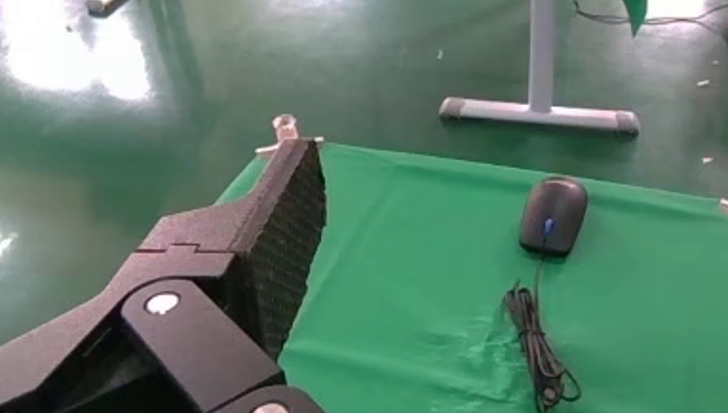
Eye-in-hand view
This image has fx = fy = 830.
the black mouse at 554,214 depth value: 81 cm.
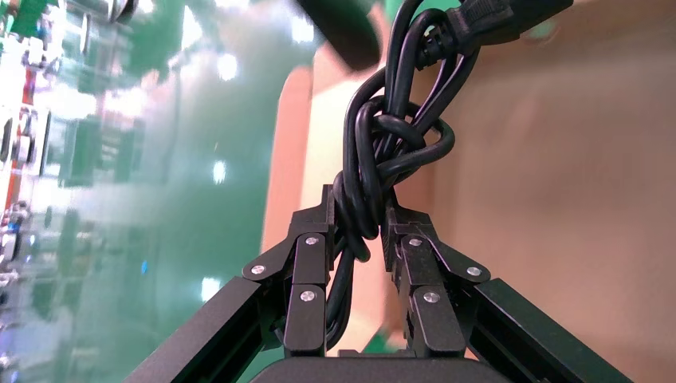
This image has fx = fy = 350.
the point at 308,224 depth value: 13 cm.
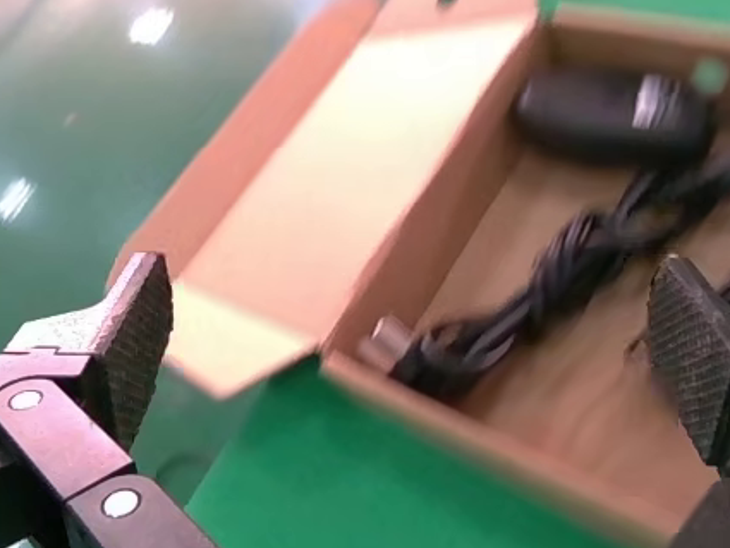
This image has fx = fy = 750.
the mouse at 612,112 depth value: 38 cm.
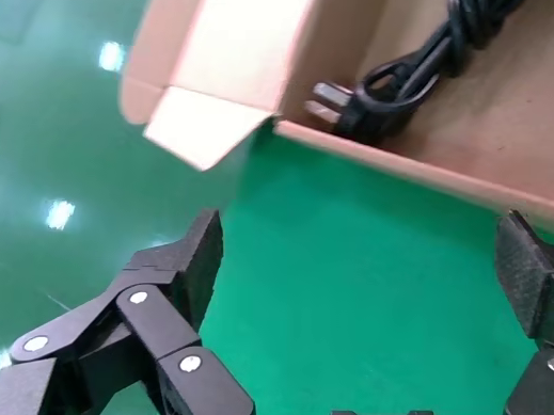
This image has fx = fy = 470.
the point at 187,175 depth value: 36 cm.
